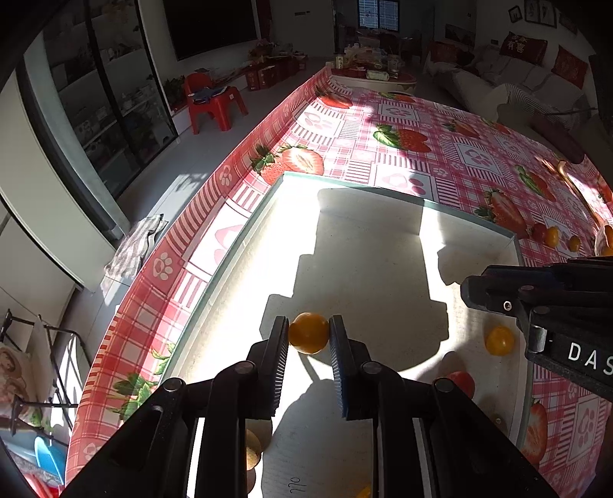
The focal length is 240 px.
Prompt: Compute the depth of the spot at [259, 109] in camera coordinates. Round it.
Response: About 1.82m from the camera.

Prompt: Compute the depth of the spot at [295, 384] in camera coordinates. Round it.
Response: About 0.13m from the camera.

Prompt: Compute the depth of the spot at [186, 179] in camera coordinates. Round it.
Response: About 1.25m from the camera.

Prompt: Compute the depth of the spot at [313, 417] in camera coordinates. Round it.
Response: About 0.11m from the camera.

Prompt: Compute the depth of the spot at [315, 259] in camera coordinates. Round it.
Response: About 0.17m from the camera.

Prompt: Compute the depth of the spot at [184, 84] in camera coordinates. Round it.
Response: About 1.30m from the camera.

